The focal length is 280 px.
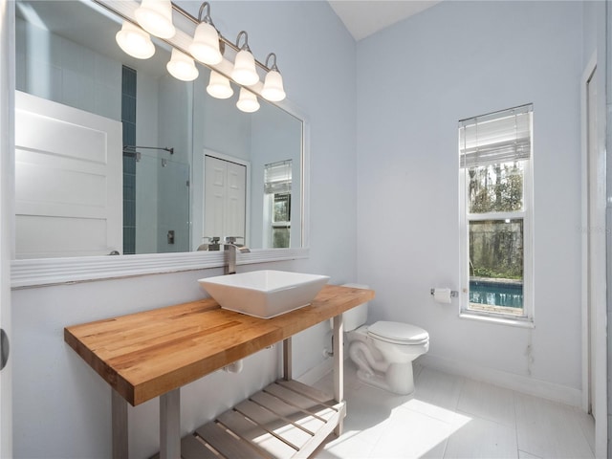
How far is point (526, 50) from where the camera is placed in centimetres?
199

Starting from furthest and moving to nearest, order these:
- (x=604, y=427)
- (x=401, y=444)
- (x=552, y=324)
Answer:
1. (x=552, y=324)
2. (x=401, y=444)
3. (x=604, y=427)

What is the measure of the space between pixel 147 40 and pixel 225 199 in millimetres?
730

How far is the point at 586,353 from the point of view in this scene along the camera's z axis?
5.80 ft

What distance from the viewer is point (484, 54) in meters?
2.14

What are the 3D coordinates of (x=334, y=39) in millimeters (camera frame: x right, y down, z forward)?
(237, -1598, 2383)

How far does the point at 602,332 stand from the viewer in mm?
1072

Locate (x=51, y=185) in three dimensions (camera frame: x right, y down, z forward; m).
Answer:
(-0.83, -0.14, 0.92)

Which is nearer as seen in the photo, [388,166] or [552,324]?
[552,324]

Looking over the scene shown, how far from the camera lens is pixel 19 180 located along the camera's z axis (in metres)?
0.86

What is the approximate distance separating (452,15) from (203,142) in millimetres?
2288

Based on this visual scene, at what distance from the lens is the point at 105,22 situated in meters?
1.03

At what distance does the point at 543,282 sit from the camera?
193 centimetres

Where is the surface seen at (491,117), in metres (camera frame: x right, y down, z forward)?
(1.39, -0.85, 2.13)

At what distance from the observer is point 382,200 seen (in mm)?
2576

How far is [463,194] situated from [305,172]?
1290mm

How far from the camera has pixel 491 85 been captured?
2115mm

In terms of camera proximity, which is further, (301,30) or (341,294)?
(301,30)

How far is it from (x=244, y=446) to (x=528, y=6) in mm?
3192

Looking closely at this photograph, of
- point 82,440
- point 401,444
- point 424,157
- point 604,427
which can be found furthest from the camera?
point 424,157

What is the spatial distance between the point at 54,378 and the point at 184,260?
0.55 m

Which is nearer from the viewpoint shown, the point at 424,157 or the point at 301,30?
the point at 301,30

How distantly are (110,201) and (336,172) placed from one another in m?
1.70
